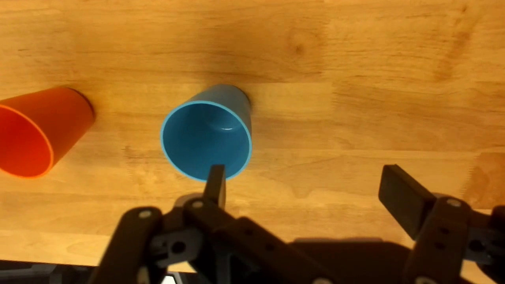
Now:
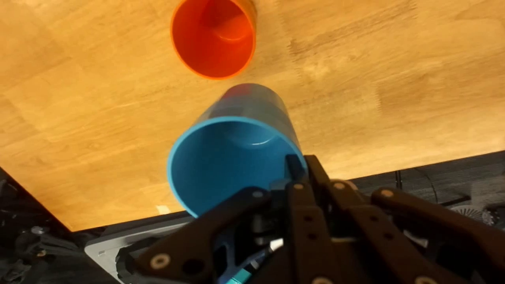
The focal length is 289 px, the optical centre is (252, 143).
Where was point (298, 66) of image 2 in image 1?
[130, 168]
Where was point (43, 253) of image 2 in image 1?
out of view
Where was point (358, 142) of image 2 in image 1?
hidden
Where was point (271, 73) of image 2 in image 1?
[105, 165]
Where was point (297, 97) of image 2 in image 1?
[128, 191]
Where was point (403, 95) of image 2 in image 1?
hidden
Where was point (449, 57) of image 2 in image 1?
[254, 200]
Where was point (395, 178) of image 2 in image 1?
hidden
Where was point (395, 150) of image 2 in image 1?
hidden
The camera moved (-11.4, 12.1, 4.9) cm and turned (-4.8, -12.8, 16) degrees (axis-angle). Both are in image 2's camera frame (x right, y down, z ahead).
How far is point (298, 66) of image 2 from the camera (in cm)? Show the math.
Same point in image 1: (130, 168)
Lens distortion: small
Corrected for the turn = (130, 168) rotated by (4.8, 12.8, -16) degrees = (208, 165)
Disparity in y = 165 − 66 = 99 px
Pixels from centre = 165 − 143 = 22 px
Depth = (focal length × move down − pixels from centre × move ahead) / disparity = (289 × 12.1 − 22 × 4.9) / 99 = (3496.9 − 107.8) / 99 = 3389.1 / 99 = 34.2 cm
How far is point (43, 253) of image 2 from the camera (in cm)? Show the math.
Same point in image 1: out of view, so can't triangulate
Depth by eye ≈ 175.4 cm
